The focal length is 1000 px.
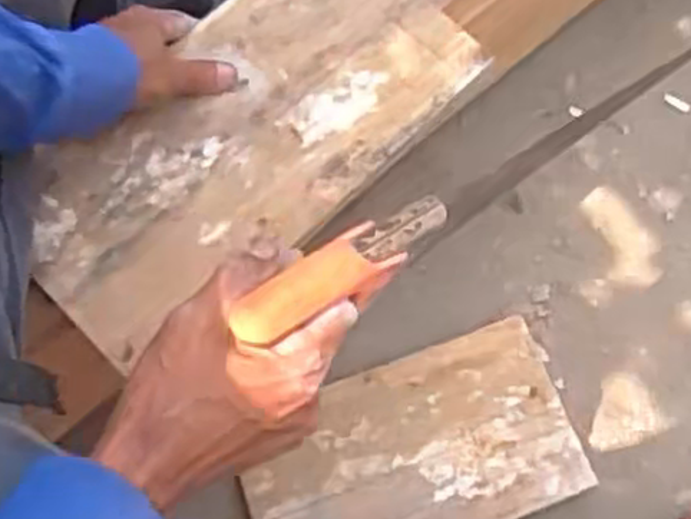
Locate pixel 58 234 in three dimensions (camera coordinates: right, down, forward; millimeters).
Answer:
(-192, -17, 675)

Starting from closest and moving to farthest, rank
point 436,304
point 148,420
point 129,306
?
1. point 148,420
2. point 129,306
3. point 436,304

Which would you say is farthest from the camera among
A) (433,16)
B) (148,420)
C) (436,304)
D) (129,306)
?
(436,304)

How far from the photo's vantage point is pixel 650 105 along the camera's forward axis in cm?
103.3

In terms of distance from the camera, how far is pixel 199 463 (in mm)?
475

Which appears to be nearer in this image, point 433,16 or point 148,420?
point 148,420

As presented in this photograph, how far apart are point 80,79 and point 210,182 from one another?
0.134 meters

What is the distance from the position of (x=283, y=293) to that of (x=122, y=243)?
0.223m

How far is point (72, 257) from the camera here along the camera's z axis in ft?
2.204

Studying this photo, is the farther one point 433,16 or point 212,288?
point 433,16

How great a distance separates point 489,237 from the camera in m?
0.992

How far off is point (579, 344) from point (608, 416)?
0.073 m

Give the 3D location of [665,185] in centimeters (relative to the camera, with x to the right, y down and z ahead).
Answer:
(32.8, -7.6, 101.1)

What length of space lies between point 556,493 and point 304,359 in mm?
474

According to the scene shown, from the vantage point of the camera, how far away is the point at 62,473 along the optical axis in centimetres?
47.1

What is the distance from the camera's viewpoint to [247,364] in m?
0.478

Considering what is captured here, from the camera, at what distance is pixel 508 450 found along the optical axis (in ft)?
2.943

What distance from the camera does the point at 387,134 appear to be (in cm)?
70.7

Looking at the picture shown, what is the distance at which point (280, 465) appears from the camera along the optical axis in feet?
2.948

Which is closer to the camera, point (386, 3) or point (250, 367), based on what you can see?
point (250, 367)

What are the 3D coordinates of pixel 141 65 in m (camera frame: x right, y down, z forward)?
(-0.130, -0.124, 0.638)

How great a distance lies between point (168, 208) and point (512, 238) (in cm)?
41.9

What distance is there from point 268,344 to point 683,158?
2.210ft
